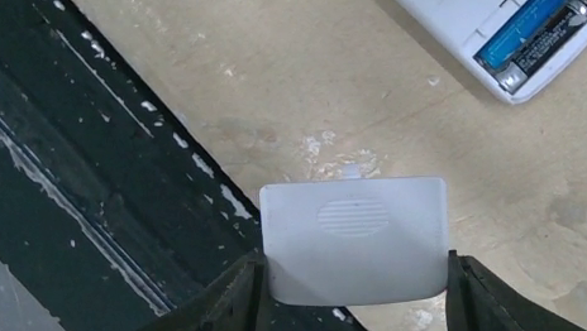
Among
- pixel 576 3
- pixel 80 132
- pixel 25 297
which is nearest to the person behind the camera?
pixel 576 3

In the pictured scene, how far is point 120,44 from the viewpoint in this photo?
252 mm

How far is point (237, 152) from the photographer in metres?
0.25

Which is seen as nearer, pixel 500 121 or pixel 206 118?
pixel 500 121

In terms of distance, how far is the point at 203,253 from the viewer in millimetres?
261

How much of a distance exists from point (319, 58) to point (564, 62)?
9.8cm

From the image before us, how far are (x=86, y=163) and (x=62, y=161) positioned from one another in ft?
0.04

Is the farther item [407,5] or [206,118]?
[206,118]

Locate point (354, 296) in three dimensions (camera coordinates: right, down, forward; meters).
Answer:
(0.016, 0.034, 0.145)

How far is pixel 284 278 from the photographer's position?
14.7cm

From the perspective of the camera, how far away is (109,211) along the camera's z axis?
0.27 metres

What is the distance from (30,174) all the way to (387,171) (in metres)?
0.16

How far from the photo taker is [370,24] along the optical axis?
22.3 centimetres

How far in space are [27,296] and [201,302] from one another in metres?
0.22

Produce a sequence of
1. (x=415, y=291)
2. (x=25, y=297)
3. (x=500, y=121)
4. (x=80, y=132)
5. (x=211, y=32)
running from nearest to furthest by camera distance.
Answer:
(x=415, y=291)
(x=500, y=121)
(x=211, y=32)
(x=80, y=132)
(x=25, y=297)

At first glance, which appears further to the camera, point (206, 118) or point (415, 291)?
point (206, 118)

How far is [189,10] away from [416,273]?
156 mm

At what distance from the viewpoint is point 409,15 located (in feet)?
0.71

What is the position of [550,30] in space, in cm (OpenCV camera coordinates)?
(9.6, -5.0, 19.3)

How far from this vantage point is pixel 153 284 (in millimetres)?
270

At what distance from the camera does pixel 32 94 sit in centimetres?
26.4

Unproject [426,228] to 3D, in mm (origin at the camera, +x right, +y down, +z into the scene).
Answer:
(35, 16, 139)

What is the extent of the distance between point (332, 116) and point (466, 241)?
80 millimetres
